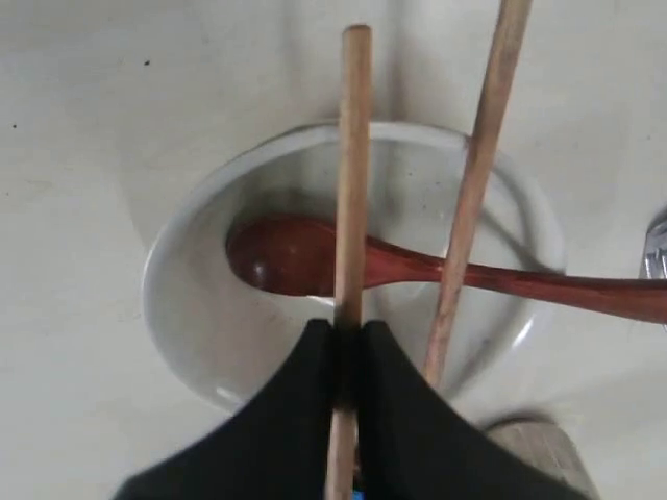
distance camera to the point at (436, 131) - 13.2 cm
the pale glazed bowl @ (199, 333) camera range - 19.0 cm
depth order the point at (140, 181) vs the point at (130, 61) - farther - the point at (140, 181)
lens-to-glossy dark red spoon @ (293, 255) distance - 18.2 cm
lens-to-point at (152, 190) distance - 18.8 cm
range to the point at (244, 243) - 18.4 cm
